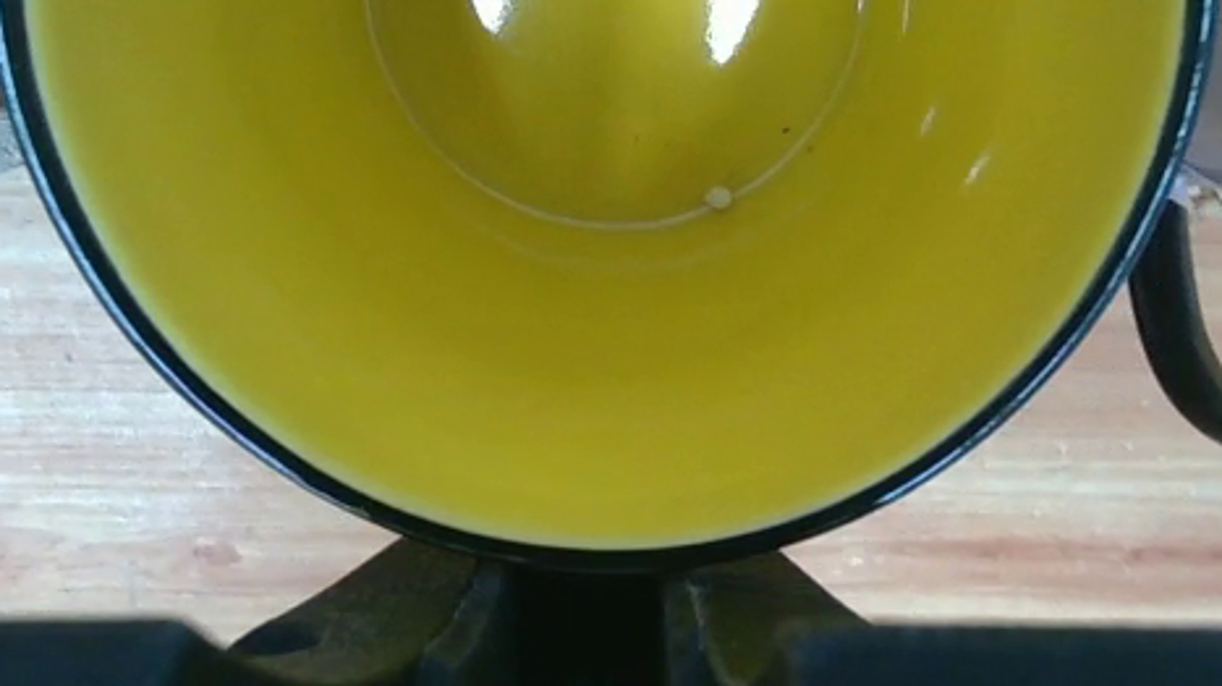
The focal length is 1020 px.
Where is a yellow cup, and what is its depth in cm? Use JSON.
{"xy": [611, 121], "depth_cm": 13.7}
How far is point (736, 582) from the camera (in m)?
0.088
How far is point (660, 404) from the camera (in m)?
0.100
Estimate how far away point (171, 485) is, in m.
0.204
